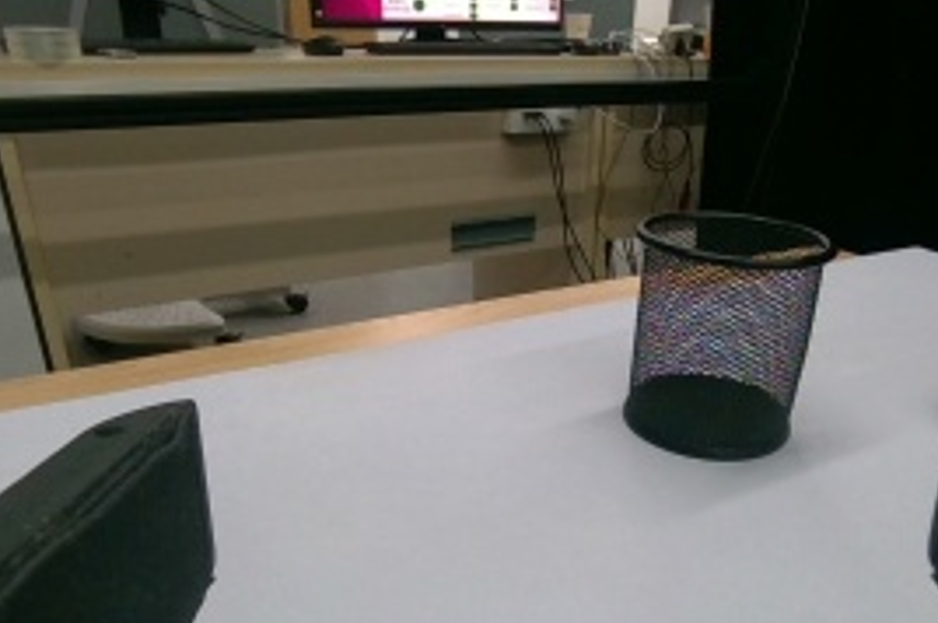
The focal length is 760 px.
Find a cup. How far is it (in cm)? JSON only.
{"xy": [729, 267], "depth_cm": 31.5}
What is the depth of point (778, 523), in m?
0.31
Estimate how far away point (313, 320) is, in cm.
219.3
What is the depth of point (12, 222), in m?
1.23
